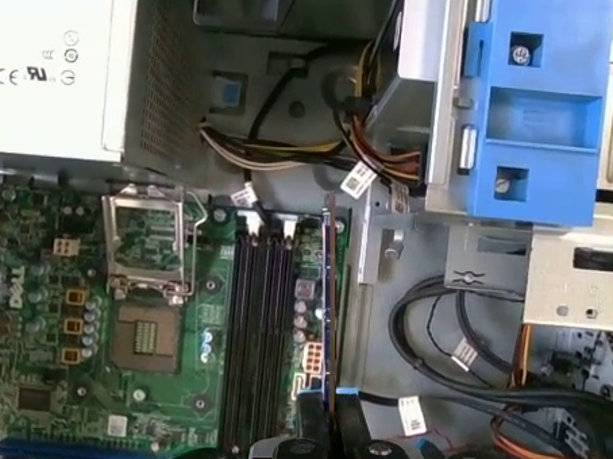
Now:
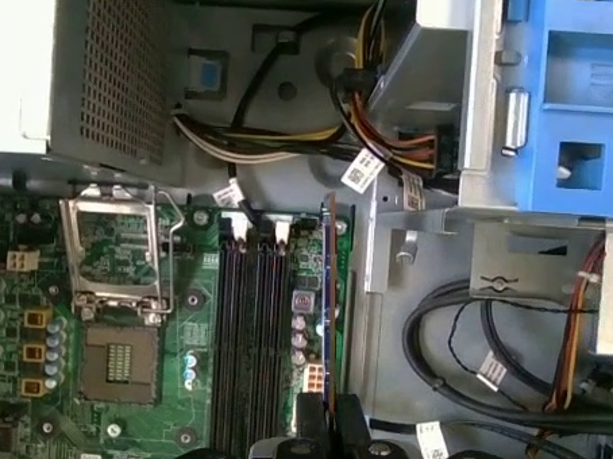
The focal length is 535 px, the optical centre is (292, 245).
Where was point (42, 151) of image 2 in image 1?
[117, 160]
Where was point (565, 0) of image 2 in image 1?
[503, 65]
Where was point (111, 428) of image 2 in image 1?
[136, 393]
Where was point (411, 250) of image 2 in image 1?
[397, 247]
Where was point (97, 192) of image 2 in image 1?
[134, 190]
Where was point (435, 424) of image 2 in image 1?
[414, 398]
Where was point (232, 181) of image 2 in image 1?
[248, 185]
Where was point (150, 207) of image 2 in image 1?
[179, 204]
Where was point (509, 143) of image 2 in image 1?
[462, 165]
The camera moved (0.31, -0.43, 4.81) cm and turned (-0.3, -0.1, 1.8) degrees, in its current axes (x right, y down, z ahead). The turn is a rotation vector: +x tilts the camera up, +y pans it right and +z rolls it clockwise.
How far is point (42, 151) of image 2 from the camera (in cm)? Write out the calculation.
Match in image 1: (117, 160)
Lens distortion: small
Corrected for the turn = (117, 160) rotated by (0.3, 0.1, -1.8) degrees = (115, 163)
Shift in x = 115 - 42 = 73 px
Pixels from centre = 115 - 292 = -177 px
Depth = (focal length * move right - pixels from centre * move ahead) / shift = (535 * 0.31 - (-177) * 4.81) / 73 = (165.85 - (-851.37)) / 73 = 1017.22 / 73 = 13.9 cm
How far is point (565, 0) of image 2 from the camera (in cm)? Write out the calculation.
Match in image 1: (503, 65)
Lens distortion: small
Corrected for the turn = (503, 65) rotated by (0.3, 0.1, -1.8) degrees = (499, 55)
Shift in x = 499 - 565 = -66 px
Pixels from centre = 499 - 292 = 207 px
Depth = (focal length * move right - pixels from centre * move ahead) / shift = (535 * 0.31 - 207 * 4.81) / (-66) = (165.85 - 995.67) / (-66) = -829.82 / (-66) = 12.6 cm
